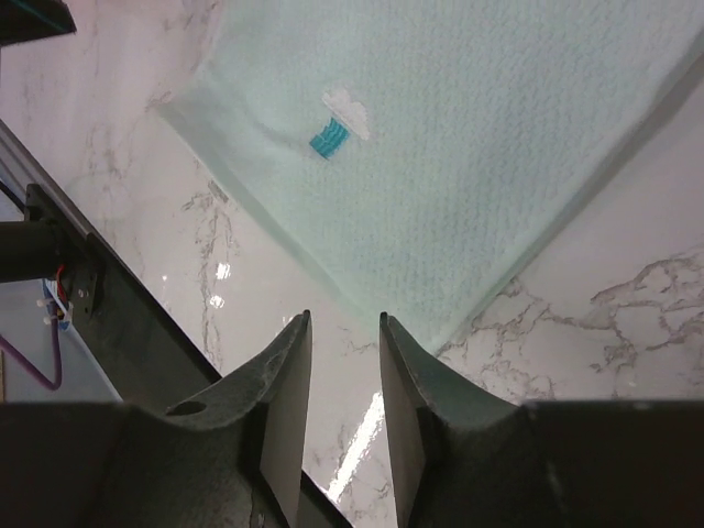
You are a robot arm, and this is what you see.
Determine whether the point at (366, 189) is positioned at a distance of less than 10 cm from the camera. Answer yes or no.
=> No
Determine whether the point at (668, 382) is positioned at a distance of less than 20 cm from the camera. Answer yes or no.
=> Yes
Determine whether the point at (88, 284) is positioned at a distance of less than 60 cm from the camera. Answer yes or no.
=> Yes
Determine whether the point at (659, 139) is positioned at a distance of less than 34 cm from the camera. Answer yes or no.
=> Yes
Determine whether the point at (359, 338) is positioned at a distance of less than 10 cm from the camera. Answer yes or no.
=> No
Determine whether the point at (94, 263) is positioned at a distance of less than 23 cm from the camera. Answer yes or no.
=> No
